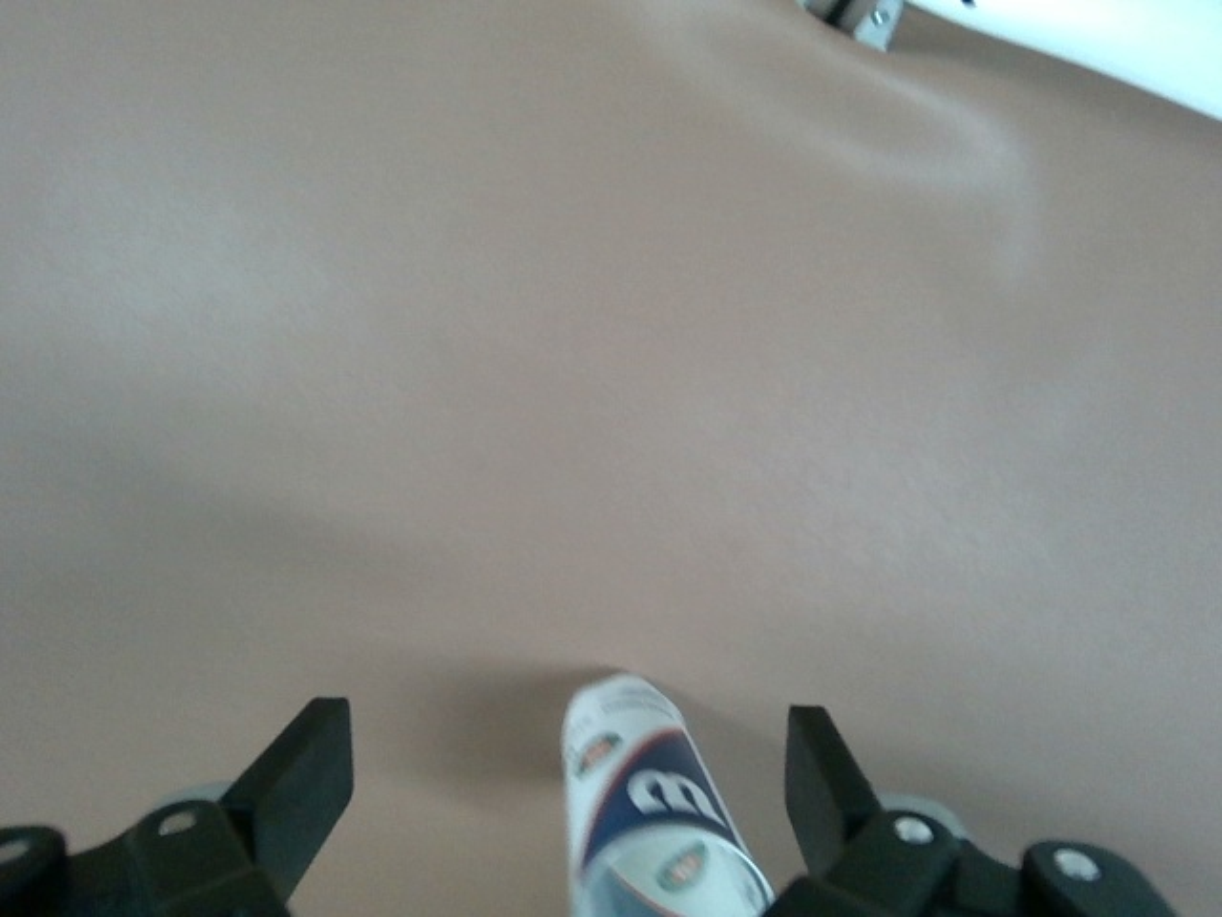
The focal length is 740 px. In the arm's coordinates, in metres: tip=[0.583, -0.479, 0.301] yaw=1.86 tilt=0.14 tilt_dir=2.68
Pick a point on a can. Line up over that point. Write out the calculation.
Can: at (655, 845)
Going straight down, the gripper lands at: (556, 573)
Offset right in the image ~ 0.034 m
Offset up in the image ~ -0.084 m
Image right, in the arm's axes = (cos(yaw), sin(yaw)) = (cos(1.86), sin(1.86)) = (-0.285, 0.958)
Image up, in the arm's axes = (-sin(yaw), cos(yaw)) = (-0.958, -0.285)
Move = offset right * image right + offset up * image up = 0.034 * (-0.285, 0.958) + (-0.084) * (-0.958, -0.285) = (0.071, 0.057) m
Goal = tip + move = (0.583, -0.479) + (0.071, 0.057) = (0.654, -0.422) m
Distance to move = sqrt(0.071**2 + 0.057**2) = 0.091 m
Lined up before the move (within 0.02 m)? 0.091 >= 0.02, so no
